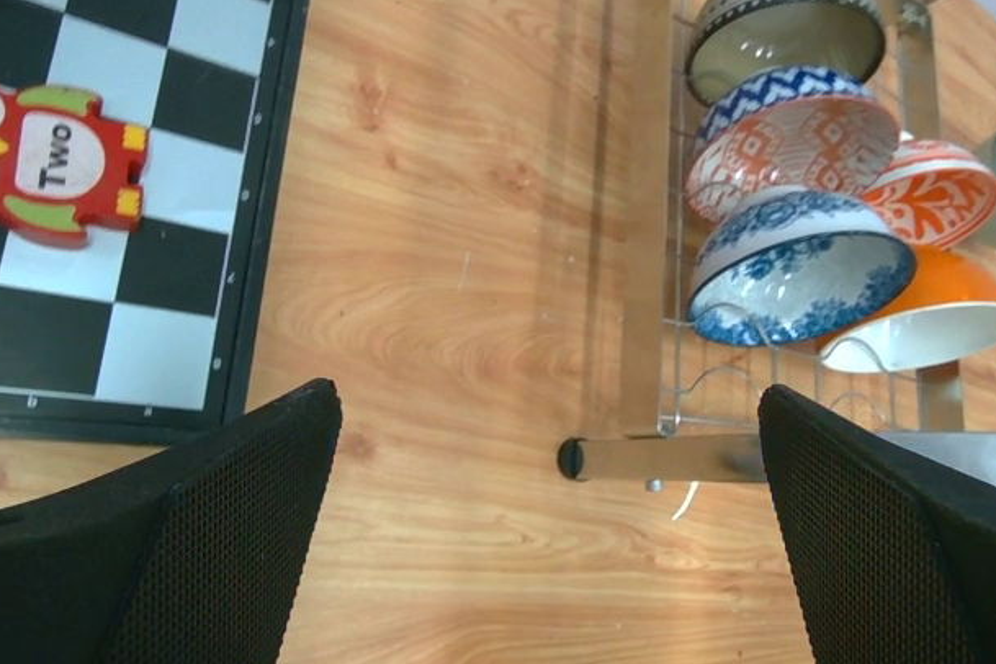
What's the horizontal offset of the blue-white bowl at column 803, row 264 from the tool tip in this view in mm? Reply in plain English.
Estimate: 148 mm to the right.
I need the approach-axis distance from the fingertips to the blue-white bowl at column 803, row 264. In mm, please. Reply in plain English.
Approx. 208 mm.
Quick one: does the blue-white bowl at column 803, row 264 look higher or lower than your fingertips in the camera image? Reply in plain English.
The blue-white bowl at column 803, row 264 is higher in the camera image.
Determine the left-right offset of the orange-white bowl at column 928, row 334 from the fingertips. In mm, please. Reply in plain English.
About 247 mm to the right, I think.
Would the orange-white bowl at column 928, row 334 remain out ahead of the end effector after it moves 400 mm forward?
Nope
